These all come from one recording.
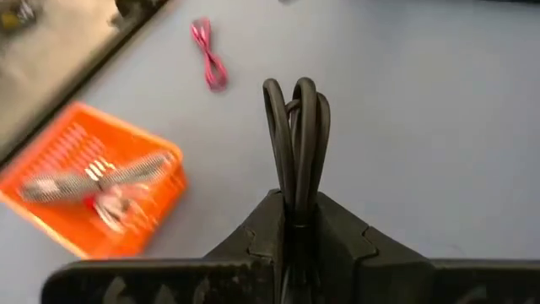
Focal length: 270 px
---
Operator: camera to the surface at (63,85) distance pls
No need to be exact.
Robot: 399 millimeters.
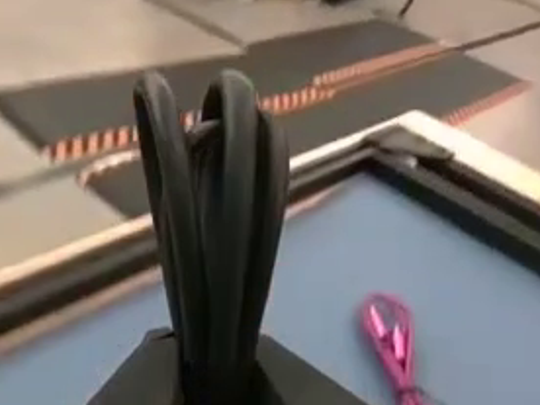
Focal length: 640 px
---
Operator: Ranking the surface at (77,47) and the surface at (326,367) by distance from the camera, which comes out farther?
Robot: The surface at (77,47).
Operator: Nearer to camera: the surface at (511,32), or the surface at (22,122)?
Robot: The surface at (22,122).
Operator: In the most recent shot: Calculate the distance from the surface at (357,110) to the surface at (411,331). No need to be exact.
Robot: 2642 millimeters.
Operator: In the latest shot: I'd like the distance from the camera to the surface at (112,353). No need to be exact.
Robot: 318 millimeters.
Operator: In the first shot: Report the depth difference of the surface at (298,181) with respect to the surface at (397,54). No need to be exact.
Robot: -255 millimeters.
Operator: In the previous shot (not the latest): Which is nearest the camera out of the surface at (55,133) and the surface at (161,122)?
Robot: The surface at (55,133).
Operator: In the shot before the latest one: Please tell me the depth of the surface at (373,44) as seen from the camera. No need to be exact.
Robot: 363 millimeters.
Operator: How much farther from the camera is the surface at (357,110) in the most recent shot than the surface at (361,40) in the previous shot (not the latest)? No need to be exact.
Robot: 2599 millimeters.
